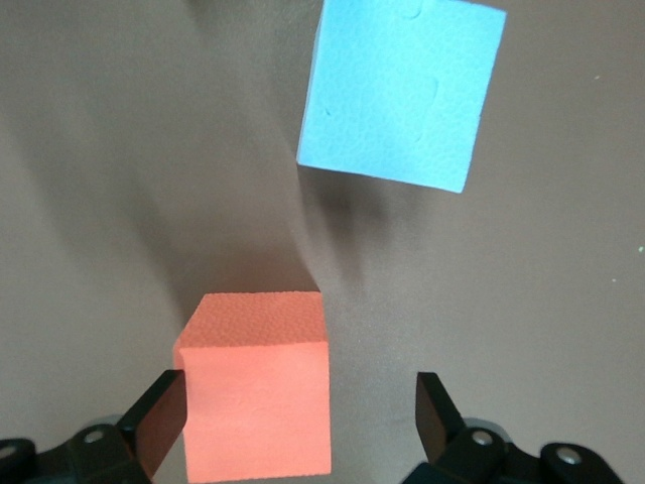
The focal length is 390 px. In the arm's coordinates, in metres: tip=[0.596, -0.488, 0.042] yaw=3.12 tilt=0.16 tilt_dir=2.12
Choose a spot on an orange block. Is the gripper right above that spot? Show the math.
Orange block: pixel (258, 394)
Where the gripper would land: (301, 394)
Error right in the picture ~ -0.016 m
Error up in the picture ~ 0.010 m
Picture right, in the arm's axes = (cos(yaw), sin(yaw)) = (cos(3.12), sin(3.12)) = (-1.000, 0.022)
Picture up, in the arm's axes = (-sin(yaw), cos(yaw)) = (-0.022, -1.000)
Move = error right * picture right + error up * picture up = -0.016 * (-1.000, 0.022) + 0.010 * (-0.022, -1.000) = (0.016, -0.010) m
New position = tip + move = (0.596, -0.488) + (0.016, -0.010) = (0.612, -0.498) m
Length of the move = sqrt(0.016**2 + (-0.010)**2) = 0.019 m
Lined up (within 0.02 m)? 0.019 < 0.02, so yes
